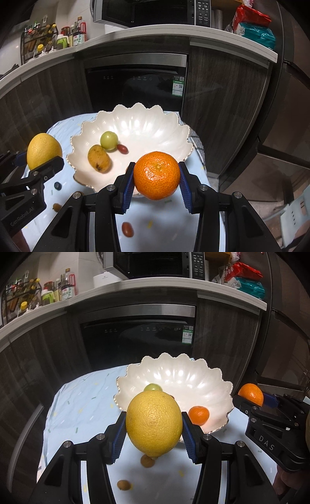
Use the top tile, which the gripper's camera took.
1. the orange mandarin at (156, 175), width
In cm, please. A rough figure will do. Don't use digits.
four centimetres
